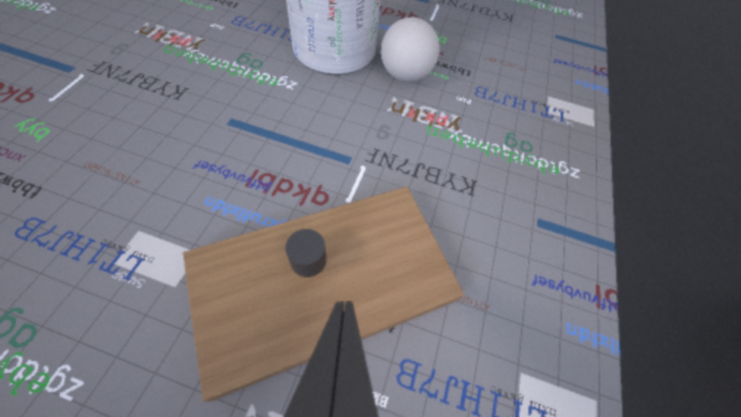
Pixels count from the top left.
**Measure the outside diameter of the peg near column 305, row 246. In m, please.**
0.018 m

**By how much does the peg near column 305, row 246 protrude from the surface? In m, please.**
0.017 m

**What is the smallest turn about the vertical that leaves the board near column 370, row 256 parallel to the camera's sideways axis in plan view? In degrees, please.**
22 degrees

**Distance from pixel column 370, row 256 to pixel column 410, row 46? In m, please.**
0.148 m

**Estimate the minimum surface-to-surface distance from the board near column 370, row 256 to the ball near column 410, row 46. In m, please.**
0.093 m

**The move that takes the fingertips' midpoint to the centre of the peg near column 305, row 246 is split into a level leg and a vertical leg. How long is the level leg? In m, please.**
0.041 m

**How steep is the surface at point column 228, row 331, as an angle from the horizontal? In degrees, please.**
0 degrees

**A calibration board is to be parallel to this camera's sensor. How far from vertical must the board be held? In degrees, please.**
59 degrees

